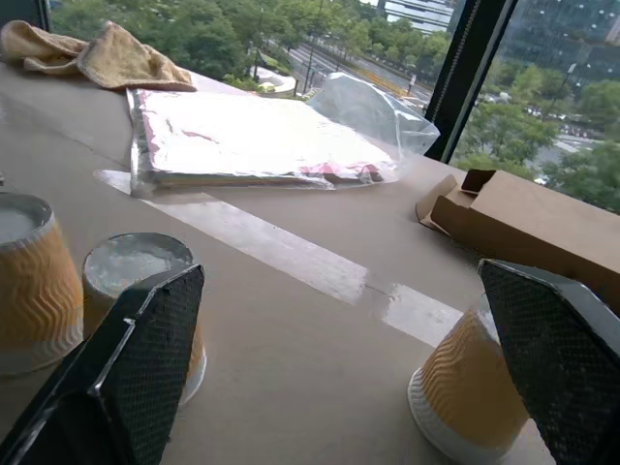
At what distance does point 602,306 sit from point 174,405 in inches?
3.32

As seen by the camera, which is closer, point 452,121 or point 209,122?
point 209,122

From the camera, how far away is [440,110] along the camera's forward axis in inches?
26.85

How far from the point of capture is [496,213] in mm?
350

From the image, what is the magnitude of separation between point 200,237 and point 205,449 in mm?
168

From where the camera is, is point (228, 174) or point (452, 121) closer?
point (228, 174)

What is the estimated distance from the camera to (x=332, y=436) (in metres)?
0.200

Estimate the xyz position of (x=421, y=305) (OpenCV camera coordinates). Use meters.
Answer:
(0.090, 0.055, 0.295)

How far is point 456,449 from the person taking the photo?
0.191 m

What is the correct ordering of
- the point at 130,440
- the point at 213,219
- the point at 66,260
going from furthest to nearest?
1. the point at 213,219
2. the point at 66,260
3. the point at 130,440

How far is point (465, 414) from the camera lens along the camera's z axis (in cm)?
18.1

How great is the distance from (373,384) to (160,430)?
18.1cm

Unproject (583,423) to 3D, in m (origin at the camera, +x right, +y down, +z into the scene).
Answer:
(0.047, 0.032, 0.064)

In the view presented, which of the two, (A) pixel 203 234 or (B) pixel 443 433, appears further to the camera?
(A) pixel 203 234

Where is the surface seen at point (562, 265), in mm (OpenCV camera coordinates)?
(215, 26, 317)

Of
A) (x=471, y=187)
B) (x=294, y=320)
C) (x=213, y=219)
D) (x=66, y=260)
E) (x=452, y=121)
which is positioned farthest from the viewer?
(x=452, y=121)

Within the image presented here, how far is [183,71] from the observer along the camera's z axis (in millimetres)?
609

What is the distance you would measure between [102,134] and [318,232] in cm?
27.7

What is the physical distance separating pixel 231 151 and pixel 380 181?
169 millimetres

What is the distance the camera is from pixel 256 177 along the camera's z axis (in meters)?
0.377

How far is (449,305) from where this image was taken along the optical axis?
0.982 ft

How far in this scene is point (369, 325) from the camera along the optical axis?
10.63 inches

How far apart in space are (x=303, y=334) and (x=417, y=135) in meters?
0.307
